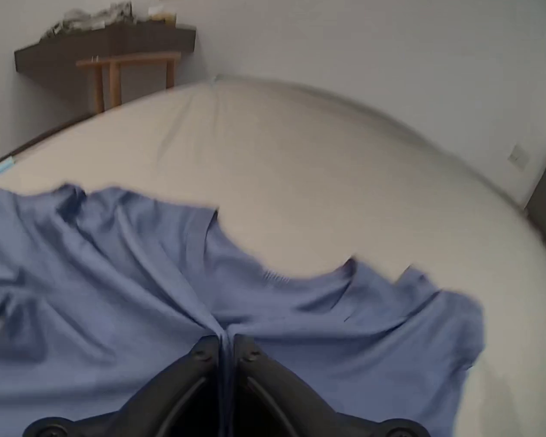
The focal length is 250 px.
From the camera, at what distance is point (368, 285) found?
0.759ft

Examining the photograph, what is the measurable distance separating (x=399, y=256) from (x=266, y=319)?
8.52 inches

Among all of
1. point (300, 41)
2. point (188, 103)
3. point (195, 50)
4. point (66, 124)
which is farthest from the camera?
point (66, 124)

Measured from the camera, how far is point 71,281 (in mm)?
147

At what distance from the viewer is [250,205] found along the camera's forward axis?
29.7 cm

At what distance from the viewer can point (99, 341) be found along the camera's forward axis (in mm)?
125

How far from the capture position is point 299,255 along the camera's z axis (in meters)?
0.255

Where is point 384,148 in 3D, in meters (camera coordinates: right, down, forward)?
(0.337, -0.208, 0.680)

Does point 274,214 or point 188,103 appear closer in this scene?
point 274,214

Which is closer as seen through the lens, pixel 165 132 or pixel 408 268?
pixel 408 268

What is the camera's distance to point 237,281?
202 mm

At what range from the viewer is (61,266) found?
0.150 meters

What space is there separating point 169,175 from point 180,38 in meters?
1.137

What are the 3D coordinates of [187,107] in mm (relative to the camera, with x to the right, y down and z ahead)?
(-205, -283, 553)

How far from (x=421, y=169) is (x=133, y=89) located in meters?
1.600

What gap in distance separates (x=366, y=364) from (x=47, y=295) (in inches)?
10.45

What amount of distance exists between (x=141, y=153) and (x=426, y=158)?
90.0cm

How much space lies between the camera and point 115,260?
0.174m

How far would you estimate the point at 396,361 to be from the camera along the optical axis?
7.02 inches

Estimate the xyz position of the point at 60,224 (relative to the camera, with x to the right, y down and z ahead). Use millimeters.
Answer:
(-197, 3, 170)

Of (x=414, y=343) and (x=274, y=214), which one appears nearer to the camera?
(x=414, y=343)

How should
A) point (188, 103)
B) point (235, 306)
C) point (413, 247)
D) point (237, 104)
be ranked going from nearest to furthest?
point (235, 306) < point (413, 247) < point (188, 103) < point (237, 104)

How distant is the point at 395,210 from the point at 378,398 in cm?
31.1
